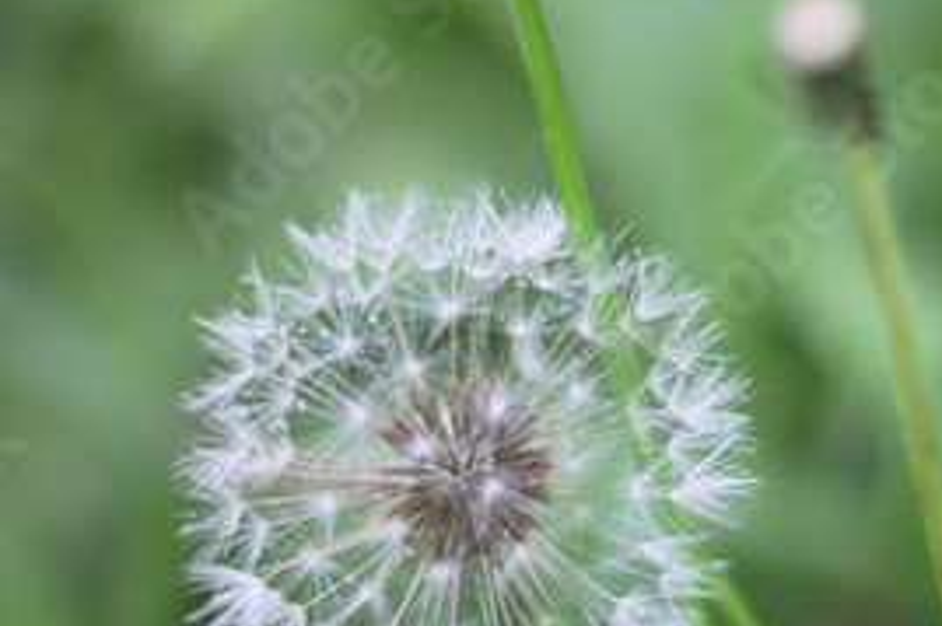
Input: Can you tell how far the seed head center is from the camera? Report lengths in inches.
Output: Maybe 9.4 inches.
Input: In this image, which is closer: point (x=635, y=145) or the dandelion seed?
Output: That's the dandelion seed.
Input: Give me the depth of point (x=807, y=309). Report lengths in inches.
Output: Estimated at 12.6 inches.
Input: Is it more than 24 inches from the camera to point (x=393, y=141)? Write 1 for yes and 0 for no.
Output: 0
